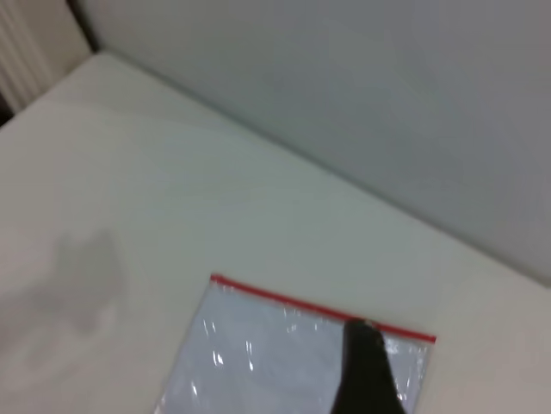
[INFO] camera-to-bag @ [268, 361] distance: 27.5 in.
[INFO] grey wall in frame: Yes.
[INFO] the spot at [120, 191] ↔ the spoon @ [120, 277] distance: No spoon in this image.
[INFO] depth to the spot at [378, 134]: 27.6 in.
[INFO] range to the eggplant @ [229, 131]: No eggplant in this image.
